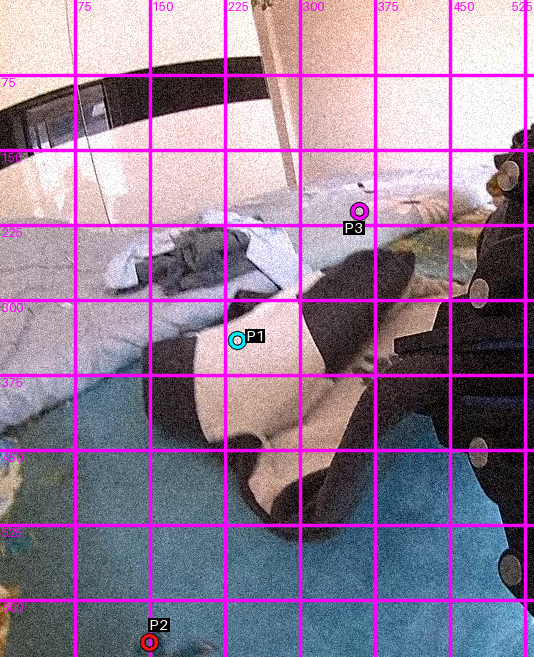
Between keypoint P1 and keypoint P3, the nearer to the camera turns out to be keypoint P1.
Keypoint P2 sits 163 mm from the camera.
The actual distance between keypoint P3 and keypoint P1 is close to 612 mm.
